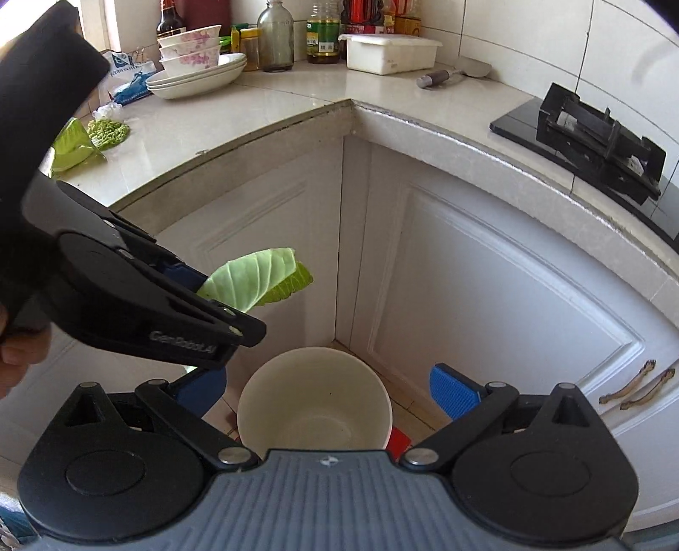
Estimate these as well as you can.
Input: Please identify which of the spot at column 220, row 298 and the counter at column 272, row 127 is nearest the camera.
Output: It looks like the spot at column 220, row 298 is nearer.
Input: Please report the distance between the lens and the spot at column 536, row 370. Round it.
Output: The depth is 0.47 m.
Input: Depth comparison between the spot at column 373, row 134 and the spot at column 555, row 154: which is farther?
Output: The spot at column 373, row 134, by depth.
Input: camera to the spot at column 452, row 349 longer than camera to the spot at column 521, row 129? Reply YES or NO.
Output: YES
